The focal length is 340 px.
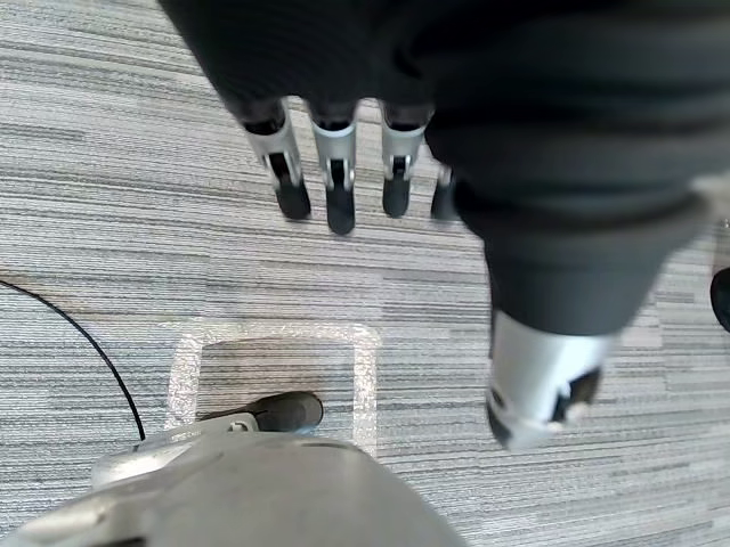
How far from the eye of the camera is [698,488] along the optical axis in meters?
0.721

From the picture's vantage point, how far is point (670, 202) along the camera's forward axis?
0.048 metres

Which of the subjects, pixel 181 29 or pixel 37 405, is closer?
pixel 181 29

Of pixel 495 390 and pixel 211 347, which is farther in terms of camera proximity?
pixel 211 347

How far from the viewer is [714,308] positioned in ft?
2.700

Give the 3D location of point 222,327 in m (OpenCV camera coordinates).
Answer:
(-0.237, 0.068, 0.538)

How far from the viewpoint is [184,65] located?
1.930 feet

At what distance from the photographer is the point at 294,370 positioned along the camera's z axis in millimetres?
554

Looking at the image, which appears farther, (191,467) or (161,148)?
(161,148)

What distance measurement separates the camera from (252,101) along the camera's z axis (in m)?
0.080

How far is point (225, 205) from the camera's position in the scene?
0.568m

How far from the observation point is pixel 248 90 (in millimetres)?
72

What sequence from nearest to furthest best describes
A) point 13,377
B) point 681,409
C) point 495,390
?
point 495,390 → point 13,377 → point 681,409

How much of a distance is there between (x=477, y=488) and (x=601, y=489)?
0.266 m

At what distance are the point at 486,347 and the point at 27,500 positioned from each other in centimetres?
72.4

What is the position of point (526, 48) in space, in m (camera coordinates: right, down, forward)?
(0.017, -0.027, 0.040)

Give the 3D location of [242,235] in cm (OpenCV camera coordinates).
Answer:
(-21.8, -8.0, 56.7)

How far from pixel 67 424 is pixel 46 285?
0.650 ft

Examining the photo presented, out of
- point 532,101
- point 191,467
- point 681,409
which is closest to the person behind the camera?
point 532,101

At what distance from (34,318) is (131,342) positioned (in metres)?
0.129

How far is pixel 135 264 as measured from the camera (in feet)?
1.712

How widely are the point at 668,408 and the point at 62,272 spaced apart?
44.89 inches

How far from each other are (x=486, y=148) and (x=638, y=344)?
35.31 inches
